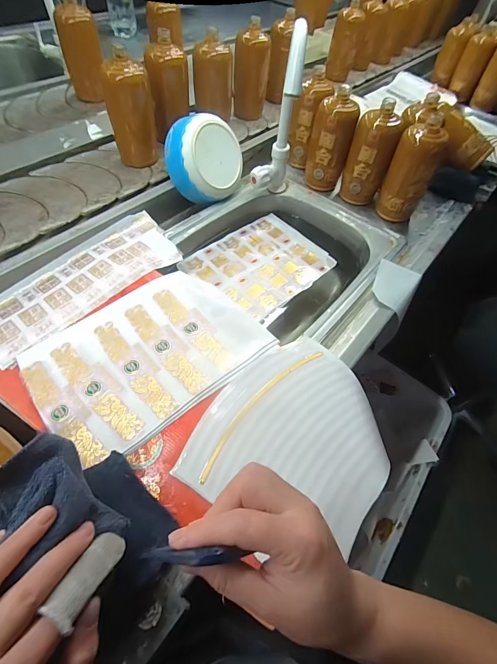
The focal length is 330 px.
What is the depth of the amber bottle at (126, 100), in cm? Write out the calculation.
Edge pixels: (116, 46), (141, 168)
Real span: about 23.8 cm
Span in the image = sqrt((141 - 116)^2 + (168 - 46)^2) = 125 px
Depth = focal length * real span / span in the image = 330 * 23.8 / 125 = 62.8 cm
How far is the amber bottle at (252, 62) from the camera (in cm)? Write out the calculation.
Edge pixels: (254, 16), (248, 121)
Real span: about 25.3 cm
Span in the image = sqrt((254 - 248)^2 + (121 - 16)^2) = 105 px
Depth = focal length * real span / span in the image = 330 * 25.3 / 105 = 79.5 cm
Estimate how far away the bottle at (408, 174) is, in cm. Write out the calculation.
Edge pixels: (435, 112), (392, 222)
Real span: about 22.6 cm
Span in the image = sqrt((435 - 392)^2 + (222 - 112)^2) = 118 px
Depth = focal length * real span / span in the image = 330 * 22.6 / 118 = 63.2 cm
